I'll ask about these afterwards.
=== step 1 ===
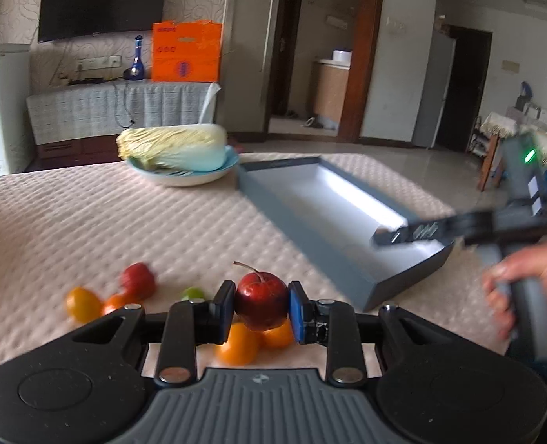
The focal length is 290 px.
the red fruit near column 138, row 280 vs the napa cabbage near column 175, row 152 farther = The napa cabbage.
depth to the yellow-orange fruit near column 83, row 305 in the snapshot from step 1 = 7.9 in.
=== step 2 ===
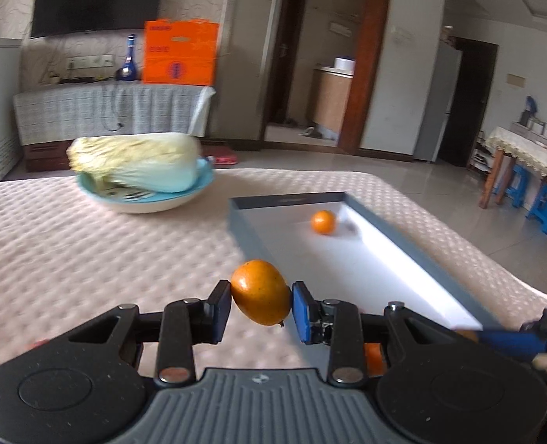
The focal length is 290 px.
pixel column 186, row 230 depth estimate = 13.2 in.
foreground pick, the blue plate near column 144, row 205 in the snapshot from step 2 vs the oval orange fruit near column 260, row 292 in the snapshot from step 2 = The oval orange fruit.
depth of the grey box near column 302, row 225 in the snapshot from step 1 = 13.1 in.
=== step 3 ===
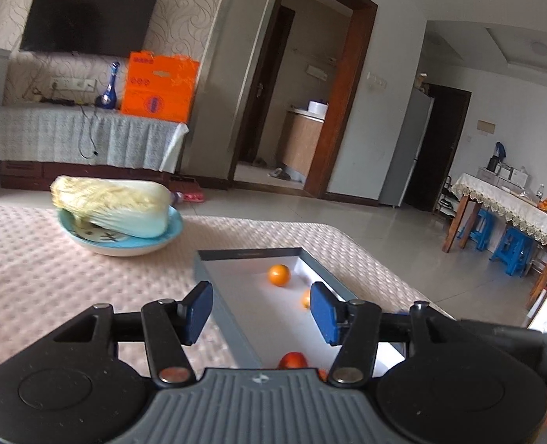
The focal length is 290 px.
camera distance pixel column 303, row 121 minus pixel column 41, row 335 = 121.2 in.
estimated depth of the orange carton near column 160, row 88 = 56.3 in.
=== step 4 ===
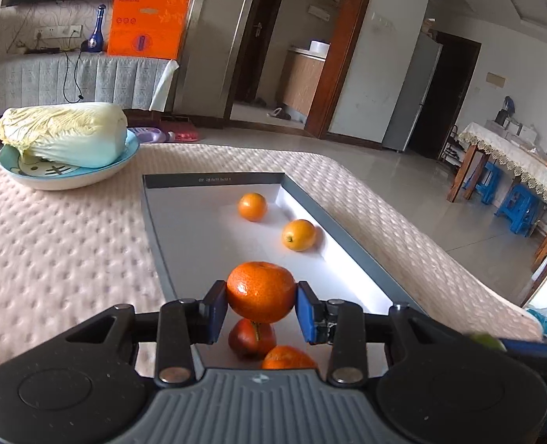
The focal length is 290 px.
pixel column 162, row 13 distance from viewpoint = 45.0 in.
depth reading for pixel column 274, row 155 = 20.9 in.
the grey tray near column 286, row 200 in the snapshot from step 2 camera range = 14.5 in.
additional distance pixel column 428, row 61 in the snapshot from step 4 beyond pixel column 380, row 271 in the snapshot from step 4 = 93.5 in.
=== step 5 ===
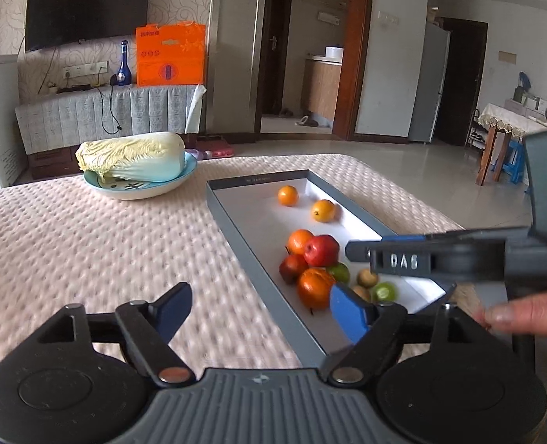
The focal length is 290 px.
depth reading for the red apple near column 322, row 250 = 10.9 in.
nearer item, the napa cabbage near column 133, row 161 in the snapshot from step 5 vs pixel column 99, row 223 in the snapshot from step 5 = Pixel column 99, row 223 in the snapshot from step 5.
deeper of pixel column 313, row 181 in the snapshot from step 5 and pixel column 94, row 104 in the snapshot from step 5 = Pixel column 94, row 104 in the snapshot from step 5.
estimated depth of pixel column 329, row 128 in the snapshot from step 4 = 103.9 in.
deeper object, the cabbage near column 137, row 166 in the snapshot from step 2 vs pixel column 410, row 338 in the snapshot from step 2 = The cabbage near column 137, row 166 in the snapshot from step 2.
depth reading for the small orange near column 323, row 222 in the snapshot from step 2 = 14.0 in.
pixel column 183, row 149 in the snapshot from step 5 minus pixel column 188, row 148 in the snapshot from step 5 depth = -51.1 in.
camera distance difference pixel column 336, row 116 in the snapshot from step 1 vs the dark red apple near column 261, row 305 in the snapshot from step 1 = 116.2 in.
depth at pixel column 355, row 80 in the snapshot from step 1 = 99.2 in.
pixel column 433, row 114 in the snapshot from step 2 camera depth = 111.3 in.
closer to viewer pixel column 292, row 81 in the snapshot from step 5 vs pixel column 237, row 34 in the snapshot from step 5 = Pixel column 237, row 34 in the snapshot from step 5.
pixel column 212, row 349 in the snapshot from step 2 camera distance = 8.0 in.
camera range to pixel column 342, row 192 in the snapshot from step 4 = 18.4 in.
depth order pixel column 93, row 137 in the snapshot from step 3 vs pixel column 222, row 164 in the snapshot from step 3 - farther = Pixel column 222, row 164 in the snapshot from step 3.
